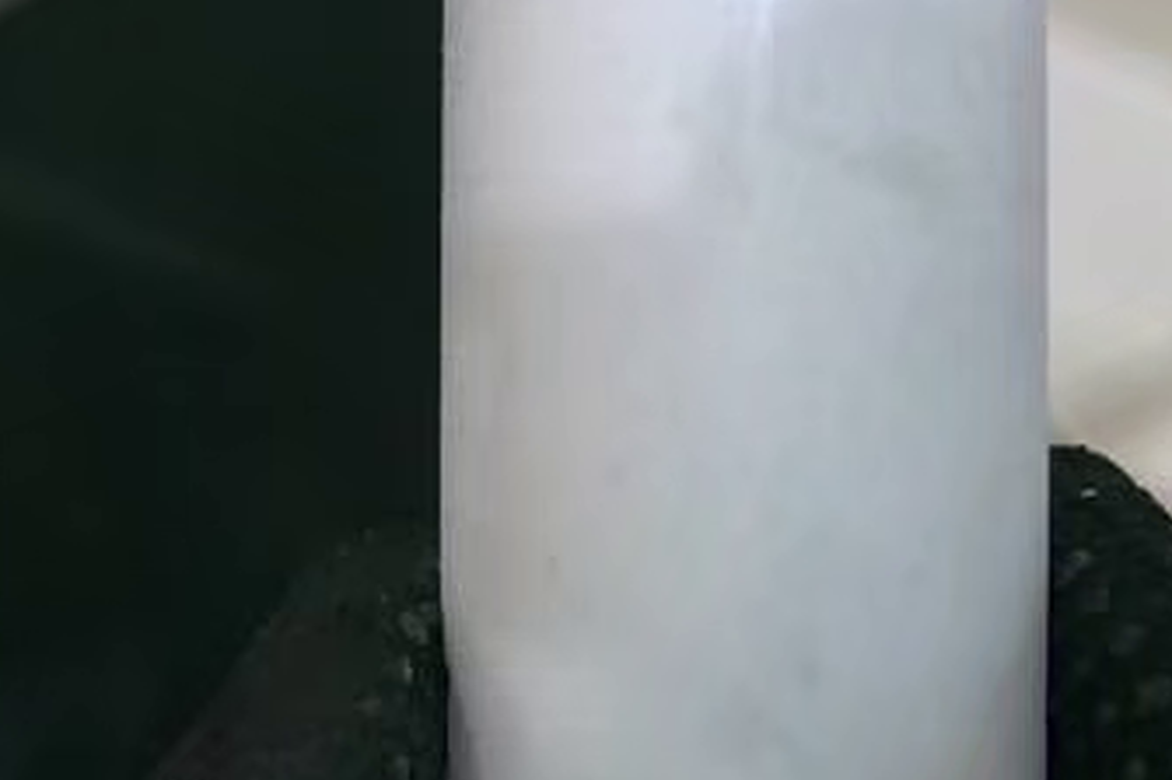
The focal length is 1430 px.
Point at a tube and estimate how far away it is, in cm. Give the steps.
Location: (750, 390)
Edges: (446, 444), (1044, 444)
Apparent size = 1044 - 446 = 598 px
Physical size ~ 3.2 cm
Distance from the camera = focal length * physical size / apparent size = 1430 * 3.2 / 598 = 7.7 cm
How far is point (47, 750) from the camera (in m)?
0.25
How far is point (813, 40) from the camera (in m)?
0.07
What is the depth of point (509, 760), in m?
0.07
